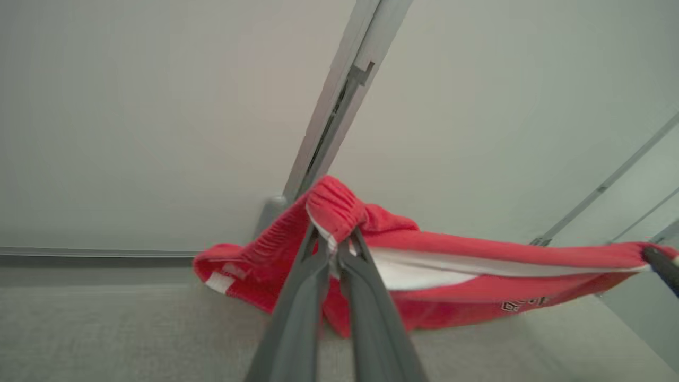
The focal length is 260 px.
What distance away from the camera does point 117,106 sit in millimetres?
302

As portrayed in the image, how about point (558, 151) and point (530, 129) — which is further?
point (558, 151)

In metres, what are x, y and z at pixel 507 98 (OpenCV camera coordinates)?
(0.331, -0.209, 0.506)

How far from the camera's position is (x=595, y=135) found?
2.309 feet

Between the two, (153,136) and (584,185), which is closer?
(153,136)

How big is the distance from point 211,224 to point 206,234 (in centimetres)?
2.7

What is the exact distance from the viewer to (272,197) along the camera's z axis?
19.03 inches

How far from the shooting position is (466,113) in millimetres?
498

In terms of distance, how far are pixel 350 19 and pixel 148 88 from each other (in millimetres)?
265

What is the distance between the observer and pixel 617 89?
23.71 inches

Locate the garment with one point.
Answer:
(456, 299)

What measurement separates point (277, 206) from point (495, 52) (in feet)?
1.539

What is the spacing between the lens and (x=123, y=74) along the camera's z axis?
0.934ft

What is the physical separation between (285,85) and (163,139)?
0.597 feet

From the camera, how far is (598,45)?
1.605 feet

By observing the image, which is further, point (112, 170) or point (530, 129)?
point (530, 129)

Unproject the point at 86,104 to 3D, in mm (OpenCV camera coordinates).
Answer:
(-298, -117, 289)

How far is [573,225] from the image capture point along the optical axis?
41.69 inches
